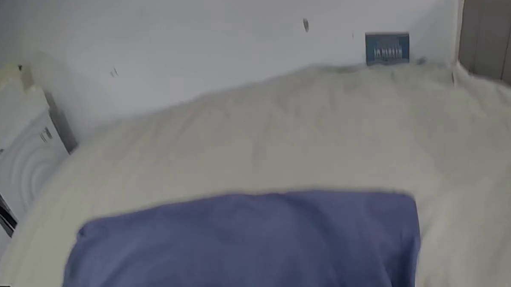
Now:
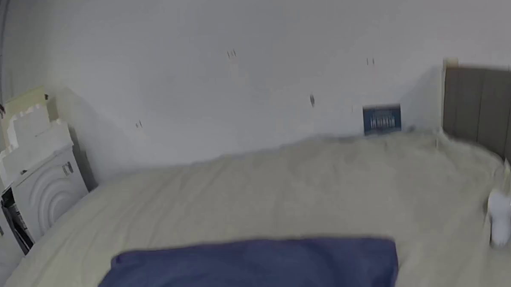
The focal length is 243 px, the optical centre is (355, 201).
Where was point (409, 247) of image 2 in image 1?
[433, 209]
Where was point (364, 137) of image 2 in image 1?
[367, 68]
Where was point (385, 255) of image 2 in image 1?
[401, 220]
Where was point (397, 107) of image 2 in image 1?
[405, 36]
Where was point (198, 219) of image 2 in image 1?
[167, 172]
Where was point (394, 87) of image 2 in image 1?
[401, 14]
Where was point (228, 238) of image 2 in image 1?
[197, 195]
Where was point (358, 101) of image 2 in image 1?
[360, 28]
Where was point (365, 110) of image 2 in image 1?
[368, 37]
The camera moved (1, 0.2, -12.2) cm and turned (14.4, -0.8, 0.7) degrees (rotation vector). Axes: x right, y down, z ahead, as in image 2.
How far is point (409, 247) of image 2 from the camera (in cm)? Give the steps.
Same point in image 1: (433, 209)
Lens distortion: small
Corrected for the turn = (433, 209) rotated by (-14.4, 0.8, -0.7) degrees = (441, 271)
Parallax in x = 441 - 409 = 32 px
Pixels from centre = 441 - 355 = 86 px
Depth = (focal length * move right - pixels from centre * move ahead) / parallax = (243 * 1 - 86 * (-12.2)) / 32 = (243 - (-1049.2)) / 32 = 1292.2 / 32 = 40.4 cm
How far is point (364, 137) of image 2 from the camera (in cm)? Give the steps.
Same point in image 1: (367, 68)
Lens distortion: too large to triangulate
Depth by eye ~ 101.4 cm
